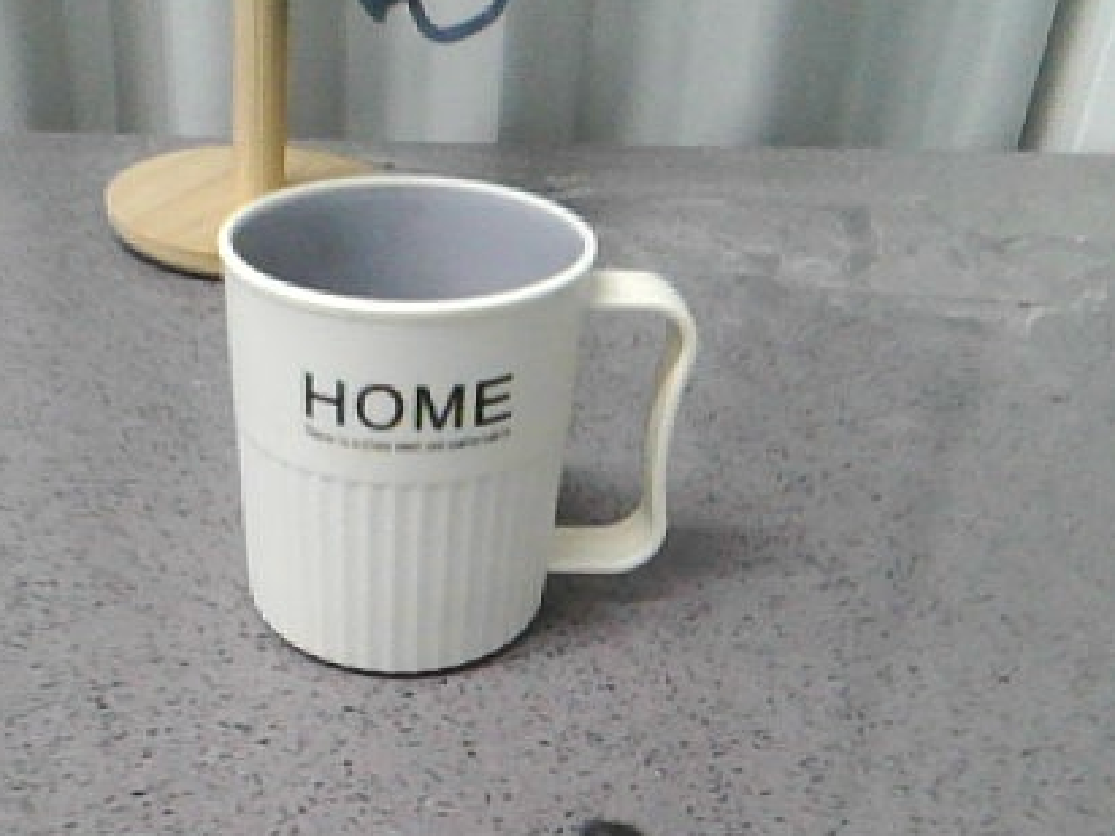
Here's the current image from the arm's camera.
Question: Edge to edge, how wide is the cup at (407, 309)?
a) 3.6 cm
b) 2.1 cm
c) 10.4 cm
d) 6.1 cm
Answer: c

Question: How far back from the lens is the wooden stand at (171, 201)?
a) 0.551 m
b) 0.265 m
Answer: a

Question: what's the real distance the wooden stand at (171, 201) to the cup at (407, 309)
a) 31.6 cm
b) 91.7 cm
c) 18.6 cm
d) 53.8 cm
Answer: a

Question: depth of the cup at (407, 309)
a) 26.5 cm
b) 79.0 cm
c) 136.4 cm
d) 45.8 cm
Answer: a

